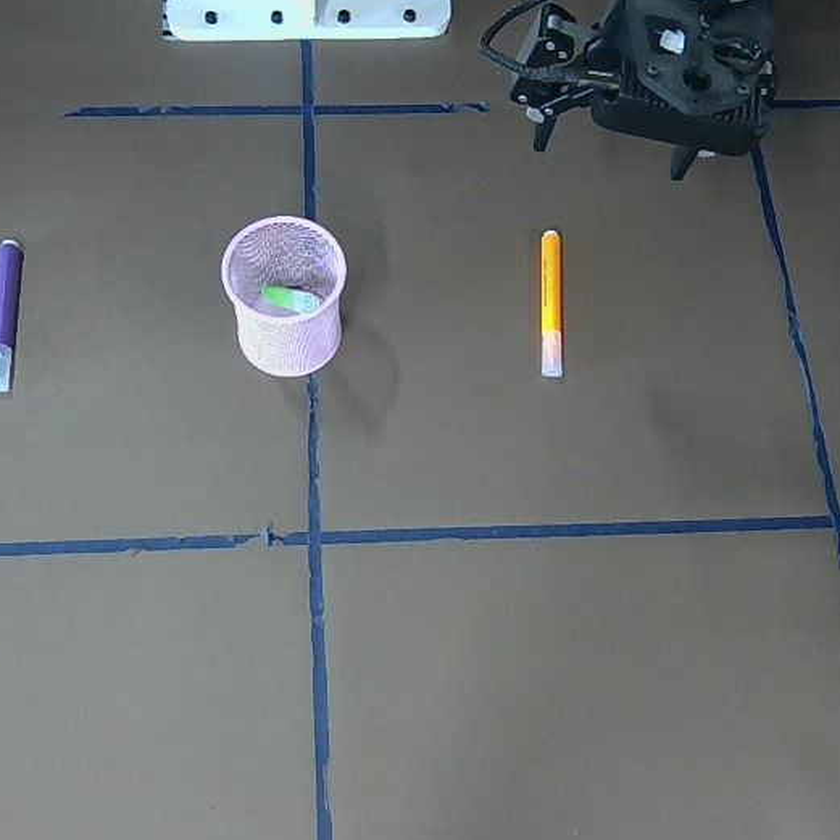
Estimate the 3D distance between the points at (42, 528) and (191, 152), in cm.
35.4
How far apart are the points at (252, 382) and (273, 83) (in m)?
0.30
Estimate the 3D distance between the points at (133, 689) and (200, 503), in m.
0.14
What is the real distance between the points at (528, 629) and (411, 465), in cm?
15.2
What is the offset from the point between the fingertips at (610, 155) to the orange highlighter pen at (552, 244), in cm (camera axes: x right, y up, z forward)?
-0.6, -2.6, 21.9
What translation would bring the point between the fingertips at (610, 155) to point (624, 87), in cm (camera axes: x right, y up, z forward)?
-2.8, -0.7, -17.7
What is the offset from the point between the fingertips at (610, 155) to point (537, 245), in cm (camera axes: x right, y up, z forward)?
-1.8, -2.7, 22.3
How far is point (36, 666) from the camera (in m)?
0.79
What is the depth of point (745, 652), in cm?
81.2
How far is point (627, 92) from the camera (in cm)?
54.6
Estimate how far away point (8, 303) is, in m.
0.89
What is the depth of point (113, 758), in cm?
76.3
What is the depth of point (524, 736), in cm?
78.2
